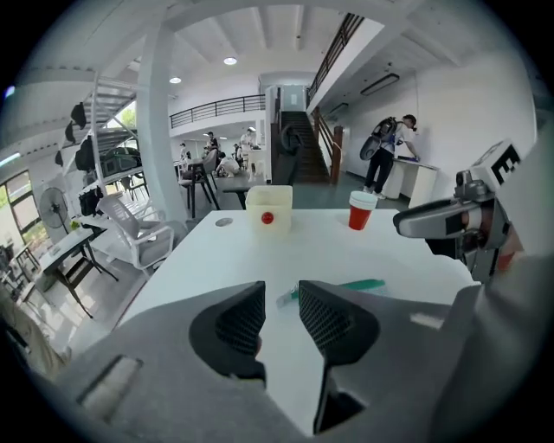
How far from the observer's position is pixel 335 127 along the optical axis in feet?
7.43

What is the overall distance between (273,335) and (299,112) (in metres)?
6.26

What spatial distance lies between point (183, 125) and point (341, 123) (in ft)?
19.82

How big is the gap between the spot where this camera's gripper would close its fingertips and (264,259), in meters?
0.16

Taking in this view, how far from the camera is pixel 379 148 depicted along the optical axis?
161.5 centimetres

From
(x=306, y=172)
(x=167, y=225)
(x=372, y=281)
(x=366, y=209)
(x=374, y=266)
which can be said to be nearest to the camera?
(x=372, y=281)

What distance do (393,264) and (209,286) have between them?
36.9cm

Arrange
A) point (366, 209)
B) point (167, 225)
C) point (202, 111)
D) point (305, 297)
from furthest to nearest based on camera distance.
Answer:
point (202, 111), point (167, 225), point (366, 209), point (305, 297)

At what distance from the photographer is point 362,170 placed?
317.2 centimetres

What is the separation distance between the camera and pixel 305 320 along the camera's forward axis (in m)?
0.10

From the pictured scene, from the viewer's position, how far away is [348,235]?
0.32 m

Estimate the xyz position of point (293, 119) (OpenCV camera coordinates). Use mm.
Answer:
(581, -3711, 4260)

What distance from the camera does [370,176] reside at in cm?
199.5

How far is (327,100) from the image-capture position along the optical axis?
2.91 meters

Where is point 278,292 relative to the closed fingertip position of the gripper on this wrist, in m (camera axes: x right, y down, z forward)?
(-0.008, 0.067, 0.082)

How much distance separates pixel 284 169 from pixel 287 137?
7.20 inches

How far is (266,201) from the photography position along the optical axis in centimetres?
36.6

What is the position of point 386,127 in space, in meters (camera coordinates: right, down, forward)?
(1.582, -1.318, 1.350)

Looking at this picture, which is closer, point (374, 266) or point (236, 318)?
point (236, 318)

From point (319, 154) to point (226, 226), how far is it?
12.118 feet

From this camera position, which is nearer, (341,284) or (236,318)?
(236,318)

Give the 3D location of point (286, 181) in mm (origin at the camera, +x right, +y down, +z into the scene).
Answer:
(39, -186, 657)

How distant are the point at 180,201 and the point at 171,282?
1.42 metres

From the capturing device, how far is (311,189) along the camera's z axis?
242.8 cm

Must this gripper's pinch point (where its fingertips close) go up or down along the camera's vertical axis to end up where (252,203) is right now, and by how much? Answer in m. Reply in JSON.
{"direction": "up", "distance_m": 0.090}

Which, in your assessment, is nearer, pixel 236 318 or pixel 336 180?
pixel 236 318

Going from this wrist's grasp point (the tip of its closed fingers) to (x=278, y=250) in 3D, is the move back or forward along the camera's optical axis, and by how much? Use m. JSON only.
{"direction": "forward", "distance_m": 0.172}
